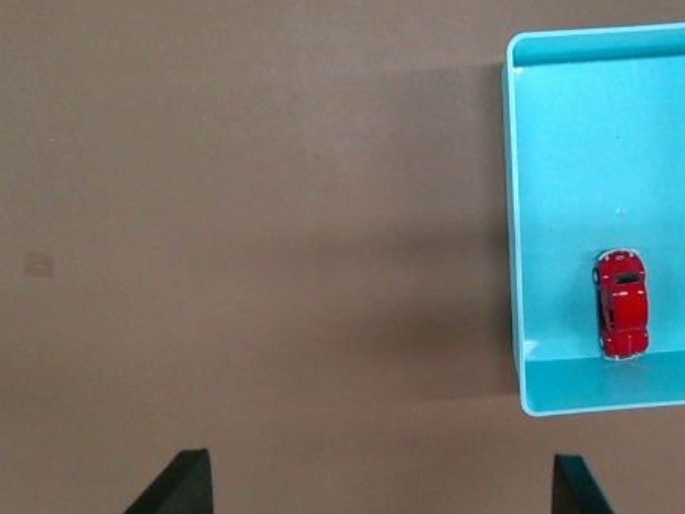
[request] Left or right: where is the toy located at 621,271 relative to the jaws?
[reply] Right, as far as I can tell.
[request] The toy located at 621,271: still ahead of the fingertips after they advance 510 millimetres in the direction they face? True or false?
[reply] False.
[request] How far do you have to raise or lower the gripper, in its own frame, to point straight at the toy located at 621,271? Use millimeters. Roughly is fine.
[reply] Approximately 1 millimetre up.
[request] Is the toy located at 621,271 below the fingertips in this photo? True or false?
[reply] False.
